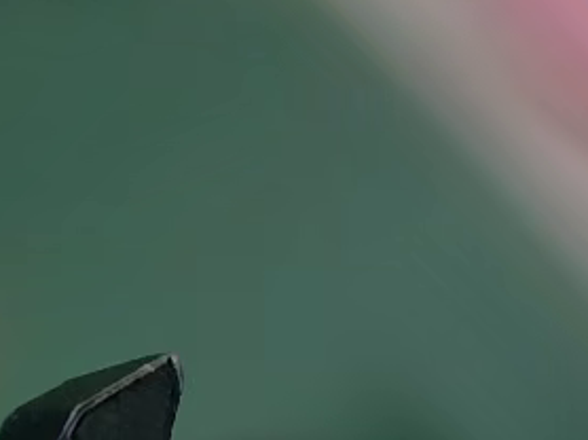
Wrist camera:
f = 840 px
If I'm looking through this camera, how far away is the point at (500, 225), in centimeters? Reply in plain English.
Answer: The point at (500, 225) lies at roughly 22.0 cm from the camera.
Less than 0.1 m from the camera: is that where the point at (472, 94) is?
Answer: nope
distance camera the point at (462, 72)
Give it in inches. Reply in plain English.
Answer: The estimated depth of the point at (462, 72) from the camera is 10.3 in.
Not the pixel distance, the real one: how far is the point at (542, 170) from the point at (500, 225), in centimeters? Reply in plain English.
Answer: The Euclidean distance from the point at (542, 170) to the point at (500, 225) measures 2.5 cm.
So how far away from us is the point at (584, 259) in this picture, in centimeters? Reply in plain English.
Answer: The depth of the point at (584, 259) is 21.1 cm.
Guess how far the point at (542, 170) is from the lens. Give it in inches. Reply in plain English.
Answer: The point at (542, 170) lies at roughly 9.2 in from the camera.
